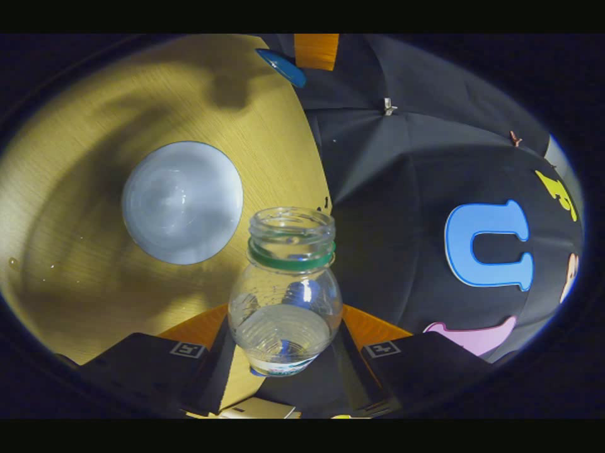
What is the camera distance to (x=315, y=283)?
9.7cm

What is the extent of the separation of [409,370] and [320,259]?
0.07 m

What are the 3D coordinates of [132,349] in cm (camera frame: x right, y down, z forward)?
(-7.4, 6.1, 5.1)

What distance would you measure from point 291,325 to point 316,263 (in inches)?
1.51

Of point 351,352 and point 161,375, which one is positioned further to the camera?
point 351,352

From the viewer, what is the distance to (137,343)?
5.7 cm

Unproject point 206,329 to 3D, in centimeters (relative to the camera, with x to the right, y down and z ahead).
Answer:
(-5.0, 6.2, 8.9)

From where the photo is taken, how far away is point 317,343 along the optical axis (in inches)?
3.68

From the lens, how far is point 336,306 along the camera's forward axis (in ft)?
0.34

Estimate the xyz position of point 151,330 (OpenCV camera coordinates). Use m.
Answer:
(-0.130, 0.101, 0.123)

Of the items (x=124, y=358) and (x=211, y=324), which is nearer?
(x=124, y=358)

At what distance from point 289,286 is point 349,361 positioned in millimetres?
53

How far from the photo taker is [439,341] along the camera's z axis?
68mm

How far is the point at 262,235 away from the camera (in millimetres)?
91

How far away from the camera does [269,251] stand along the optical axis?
0.09 meters

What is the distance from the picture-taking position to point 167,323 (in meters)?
0.14

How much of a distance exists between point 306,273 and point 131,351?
0.312ft

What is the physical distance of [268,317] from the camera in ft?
0.30

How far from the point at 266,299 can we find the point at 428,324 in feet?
1.55
